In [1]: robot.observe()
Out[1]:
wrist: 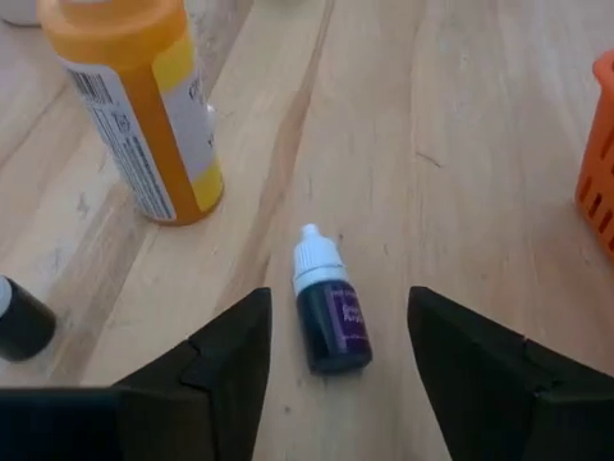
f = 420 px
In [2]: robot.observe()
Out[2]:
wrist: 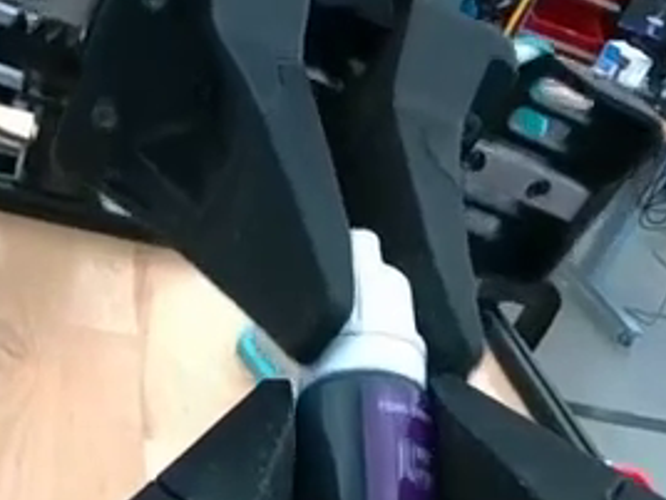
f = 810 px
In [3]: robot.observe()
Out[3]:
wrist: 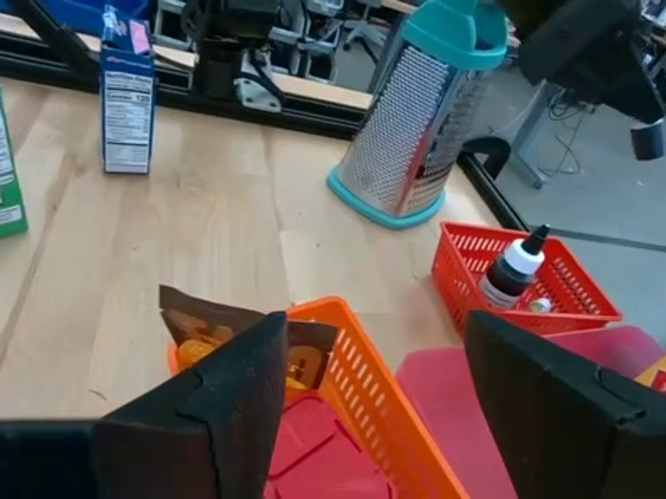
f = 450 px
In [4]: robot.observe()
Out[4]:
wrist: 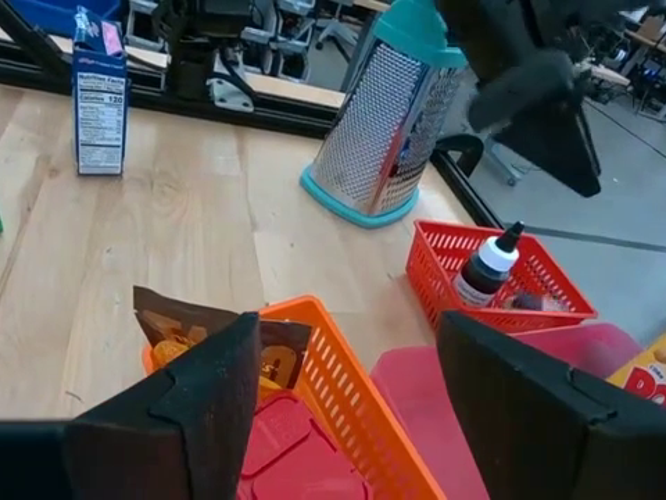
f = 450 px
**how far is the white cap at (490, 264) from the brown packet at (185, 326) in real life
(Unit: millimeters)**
252 mm

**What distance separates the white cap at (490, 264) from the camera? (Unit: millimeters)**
362 mm

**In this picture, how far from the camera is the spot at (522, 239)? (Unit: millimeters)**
487 mm

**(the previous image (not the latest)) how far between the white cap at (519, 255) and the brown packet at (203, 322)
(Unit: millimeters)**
257 mm

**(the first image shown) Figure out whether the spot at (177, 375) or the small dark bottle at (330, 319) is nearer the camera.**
The spot at (177, 375)

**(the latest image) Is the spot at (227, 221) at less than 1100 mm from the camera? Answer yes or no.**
Yes

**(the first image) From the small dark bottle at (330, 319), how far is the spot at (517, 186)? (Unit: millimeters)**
101 mm

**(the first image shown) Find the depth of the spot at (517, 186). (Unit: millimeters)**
168 mm

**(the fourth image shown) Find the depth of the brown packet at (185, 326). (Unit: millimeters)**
197 mm

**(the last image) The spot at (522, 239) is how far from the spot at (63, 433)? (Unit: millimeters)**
504 mm

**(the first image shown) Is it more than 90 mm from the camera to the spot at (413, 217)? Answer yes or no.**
Yes

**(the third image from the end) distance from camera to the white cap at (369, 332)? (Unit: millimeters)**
106 mm

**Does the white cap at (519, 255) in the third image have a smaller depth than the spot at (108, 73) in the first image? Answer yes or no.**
No

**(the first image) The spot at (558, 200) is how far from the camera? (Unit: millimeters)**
164 mm

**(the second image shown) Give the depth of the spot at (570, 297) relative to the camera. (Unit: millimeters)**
3183 mm

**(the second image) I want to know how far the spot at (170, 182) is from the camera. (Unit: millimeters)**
142 mm

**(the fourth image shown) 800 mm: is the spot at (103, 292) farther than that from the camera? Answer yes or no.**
No

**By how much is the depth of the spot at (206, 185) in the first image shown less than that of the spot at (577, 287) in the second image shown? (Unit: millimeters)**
3086 mm

